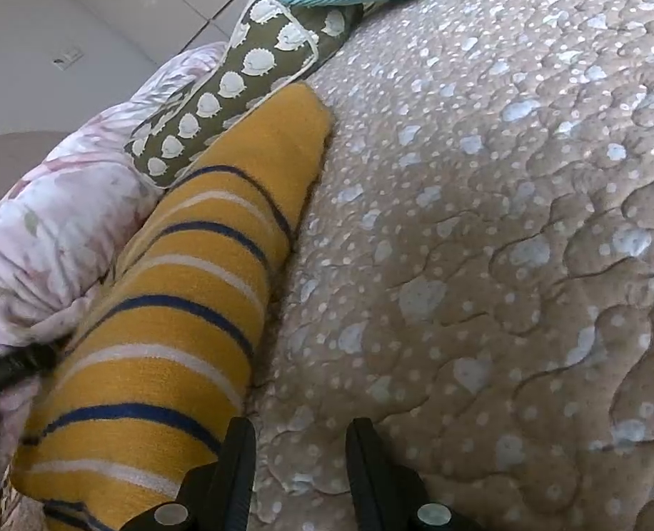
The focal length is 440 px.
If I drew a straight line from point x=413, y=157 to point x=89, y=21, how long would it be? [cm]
About 244.0cm, straight-line.
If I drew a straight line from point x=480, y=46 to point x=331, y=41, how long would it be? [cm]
About 26.8cm, straight-line.
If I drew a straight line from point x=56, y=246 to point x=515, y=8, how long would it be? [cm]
About 64.4cm, straight-line.
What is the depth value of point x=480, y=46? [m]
I'd say 0.235m.
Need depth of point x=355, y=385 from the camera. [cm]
Point x=355, y=385 sits about 13.6cm away.
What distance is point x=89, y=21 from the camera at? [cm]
The depth is 183.8cm.
